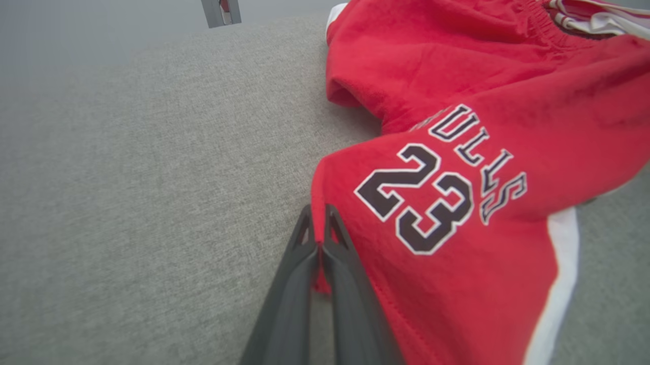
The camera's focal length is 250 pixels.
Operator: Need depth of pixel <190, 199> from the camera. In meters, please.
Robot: ~0.12 m.
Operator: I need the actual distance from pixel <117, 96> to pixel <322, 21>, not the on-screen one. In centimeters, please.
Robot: ~22 cm.
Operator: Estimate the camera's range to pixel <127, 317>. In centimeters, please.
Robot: ~9 cm.
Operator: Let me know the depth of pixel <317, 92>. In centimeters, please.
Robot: ~18 cm.
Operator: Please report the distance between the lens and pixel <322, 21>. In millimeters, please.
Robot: ~273 mm.
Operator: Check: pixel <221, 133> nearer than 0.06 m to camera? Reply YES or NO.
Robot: NO.
